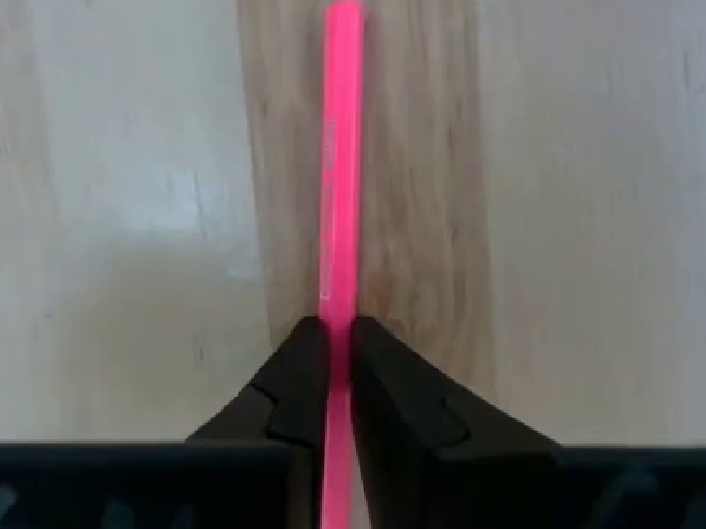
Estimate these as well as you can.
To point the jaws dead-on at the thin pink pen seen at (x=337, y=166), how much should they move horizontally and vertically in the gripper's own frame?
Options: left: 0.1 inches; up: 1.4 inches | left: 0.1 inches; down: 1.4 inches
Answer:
left: 0.1 inches; up: 1.4 inches
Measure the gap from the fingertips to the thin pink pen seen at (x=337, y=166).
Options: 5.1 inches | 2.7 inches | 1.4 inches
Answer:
1.4 inches
